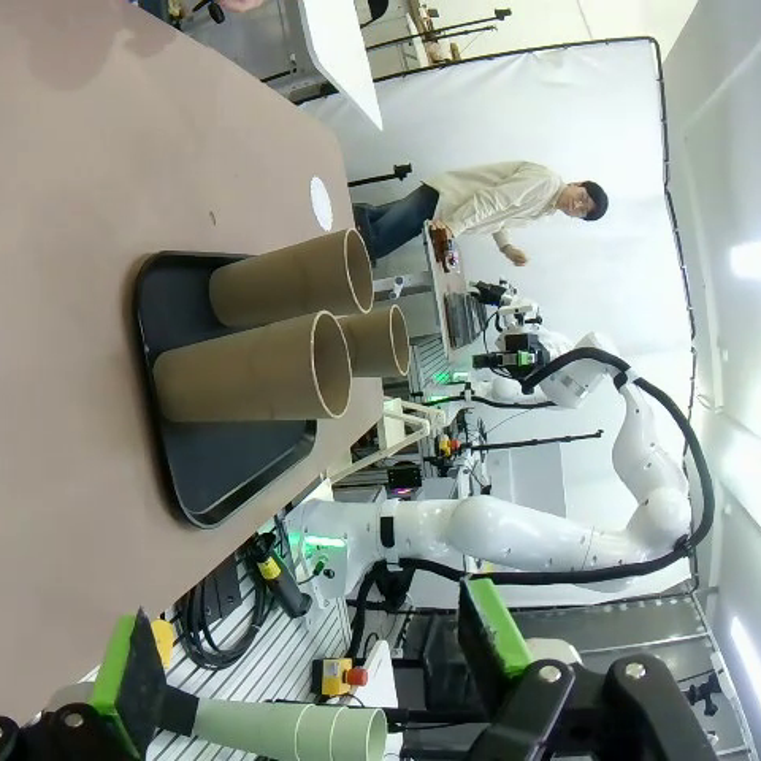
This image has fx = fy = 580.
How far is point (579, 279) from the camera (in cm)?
285.5
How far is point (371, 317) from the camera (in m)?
0.632
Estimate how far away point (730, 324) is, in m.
2.692
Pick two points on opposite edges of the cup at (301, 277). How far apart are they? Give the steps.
Actual size ≈ 16.1 cm
Edge pixels: (210, 288), (369, 269)
Size in pixels = sqrt((369 - 210)^2 + (288 - 269)^2) = 160 px
